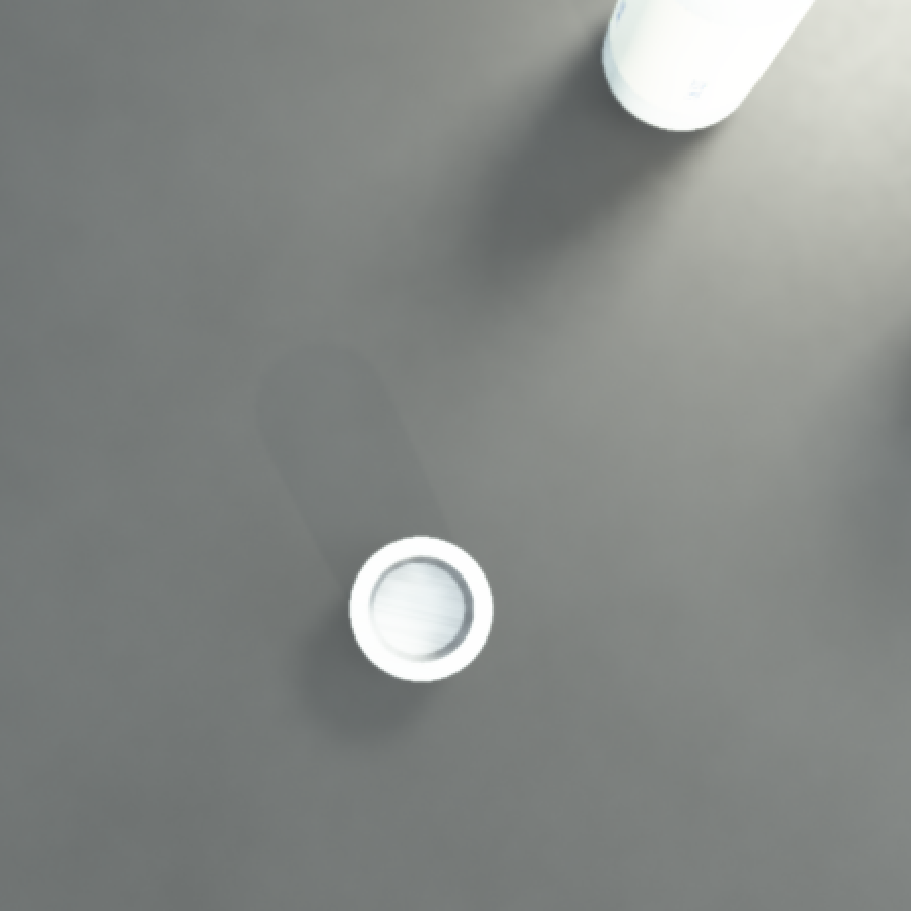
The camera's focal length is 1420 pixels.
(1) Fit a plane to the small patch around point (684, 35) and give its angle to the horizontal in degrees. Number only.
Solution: 90
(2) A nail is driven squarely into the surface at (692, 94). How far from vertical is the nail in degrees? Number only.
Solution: 90
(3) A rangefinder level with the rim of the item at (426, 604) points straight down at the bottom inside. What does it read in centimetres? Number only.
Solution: 2
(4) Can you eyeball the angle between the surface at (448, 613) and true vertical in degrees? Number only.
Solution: 90
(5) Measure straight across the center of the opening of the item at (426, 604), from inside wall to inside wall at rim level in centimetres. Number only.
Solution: 3
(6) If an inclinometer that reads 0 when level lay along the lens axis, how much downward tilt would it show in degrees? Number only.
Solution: 83
